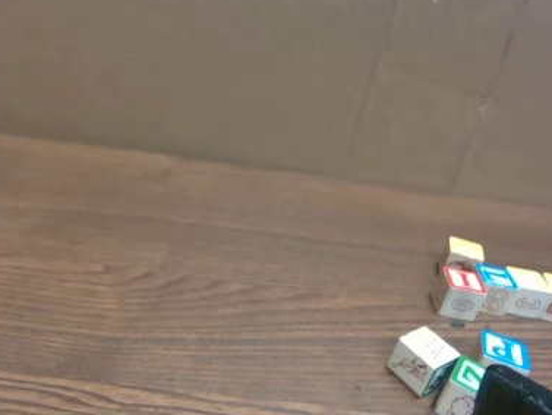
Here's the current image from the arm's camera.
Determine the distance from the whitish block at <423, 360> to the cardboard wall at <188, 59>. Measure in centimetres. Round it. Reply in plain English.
Roughly 41 cm in a straight line.
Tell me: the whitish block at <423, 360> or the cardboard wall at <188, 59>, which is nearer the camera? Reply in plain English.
The nearer one is the whitish block.
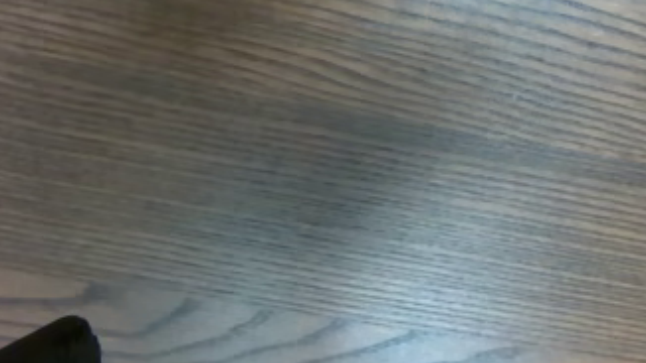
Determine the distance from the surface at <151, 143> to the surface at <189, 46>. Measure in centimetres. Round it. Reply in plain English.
Roughly 4 cm in a straight line.
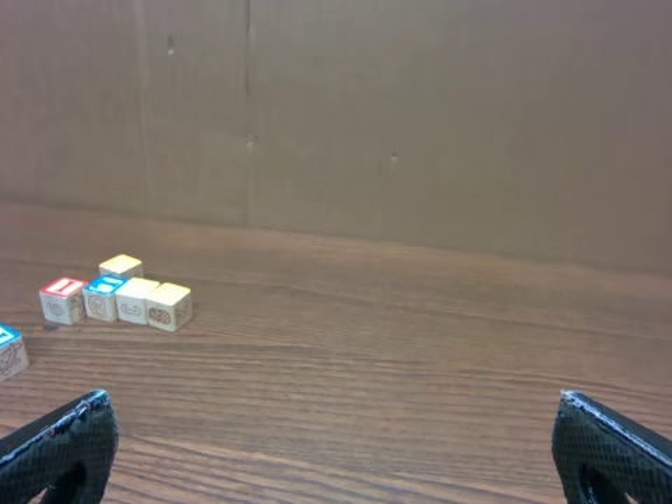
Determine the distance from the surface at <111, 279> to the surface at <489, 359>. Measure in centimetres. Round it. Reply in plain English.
Roughly 36 cm in a straight line.
